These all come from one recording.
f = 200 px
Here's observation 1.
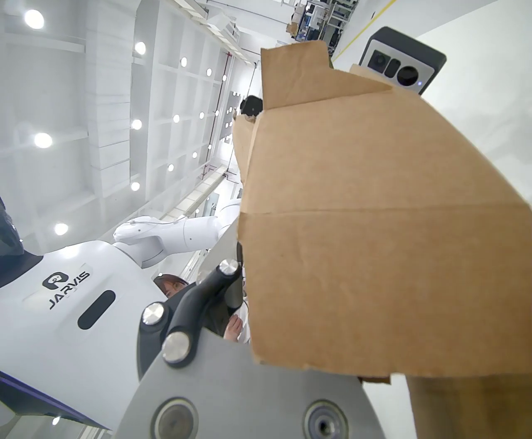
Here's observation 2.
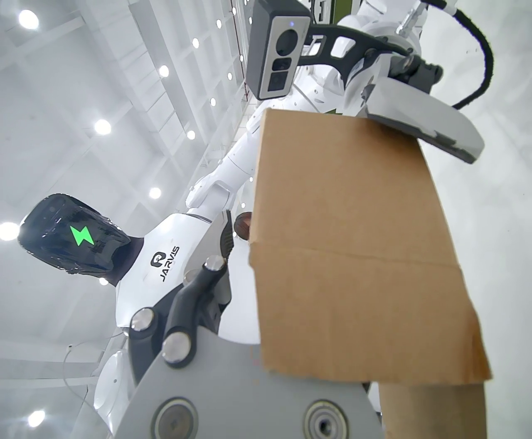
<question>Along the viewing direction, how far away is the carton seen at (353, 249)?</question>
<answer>0.2 ft</answer>
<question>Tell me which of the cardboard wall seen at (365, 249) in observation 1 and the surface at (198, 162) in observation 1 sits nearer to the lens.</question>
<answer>the cardboard wall seen at (365, 249) in observation 1</answer>
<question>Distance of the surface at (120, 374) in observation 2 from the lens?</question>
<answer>1.1 ft</answer>
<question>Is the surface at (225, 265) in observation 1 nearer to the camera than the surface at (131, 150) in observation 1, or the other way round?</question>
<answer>the surface at (225, 265) in observation 1</answer>
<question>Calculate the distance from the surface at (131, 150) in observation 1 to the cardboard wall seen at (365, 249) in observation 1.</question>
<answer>17.9 ft</answer>
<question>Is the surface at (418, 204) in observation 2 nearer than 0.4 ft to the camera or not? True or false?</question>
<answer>true</answer>
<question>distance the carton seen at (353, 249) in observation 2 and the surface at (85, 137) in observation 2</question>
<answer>15.0 ft</answer>
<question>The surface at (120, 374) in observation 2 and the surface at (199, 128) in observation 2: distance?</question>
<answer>17.3 ft</answer>
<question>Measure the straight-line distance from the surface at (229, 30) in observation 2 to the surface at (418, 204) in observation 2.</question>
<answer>23.8 ft</answer>
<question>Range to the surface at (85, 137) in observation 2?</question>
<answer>10.5 ft</answer>
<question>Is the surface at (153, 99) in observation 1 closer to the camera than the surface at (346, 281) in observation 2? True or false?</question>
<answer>false</answer>
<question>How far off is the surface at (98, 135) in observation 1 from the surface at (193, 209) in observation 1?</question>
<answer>9.9 ft</answer>
